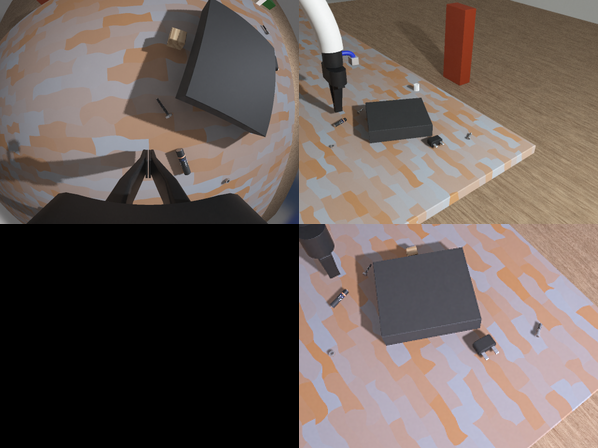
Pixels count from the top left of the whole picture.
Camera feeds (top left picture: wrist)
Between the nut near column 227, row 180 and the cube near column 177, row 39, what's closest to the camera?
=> cube
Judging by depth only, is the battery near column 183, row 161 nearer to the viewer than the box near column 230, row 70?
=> nope
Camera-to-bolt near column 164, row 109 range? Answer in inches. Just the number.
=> 5.9
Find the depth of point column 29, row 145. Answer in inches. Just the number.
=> 5.9
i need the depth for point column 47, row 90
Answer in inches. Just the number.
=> 5.8
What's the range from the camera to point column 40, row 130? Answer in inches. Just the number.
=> 5.9
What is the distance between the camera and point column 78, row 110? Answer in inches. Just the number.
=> 6.0
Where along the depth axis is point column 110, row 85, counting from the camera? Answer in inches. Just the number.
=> 5.9
